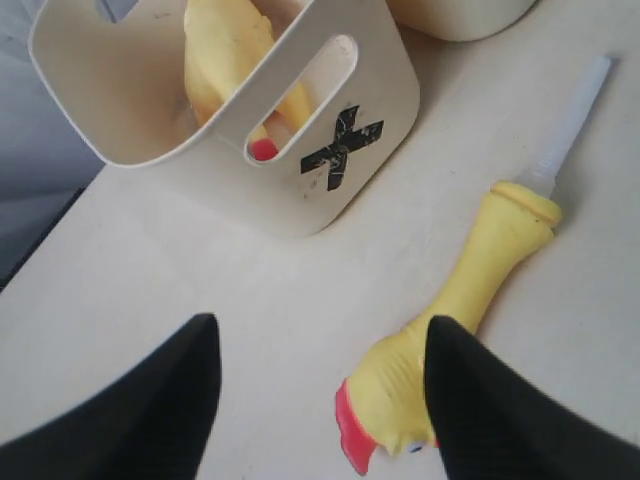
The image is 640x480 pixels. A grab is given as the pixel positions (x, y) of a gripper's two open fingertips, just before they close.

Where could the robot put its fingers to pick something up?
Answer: [[452, 246], [538, 287]]

